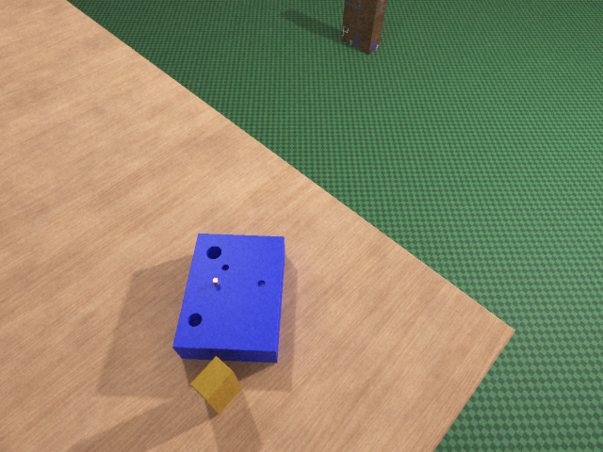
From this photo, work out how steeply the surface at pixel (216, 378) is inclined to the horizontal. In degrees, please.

0 degrees

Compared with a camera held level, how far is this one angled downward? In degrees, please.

56 degrees

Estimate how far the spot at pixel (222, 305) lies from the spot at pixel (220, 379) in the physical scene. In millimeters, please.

72 mm

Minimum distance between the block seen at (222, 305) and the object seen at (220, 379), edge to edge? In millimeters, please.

12 mm

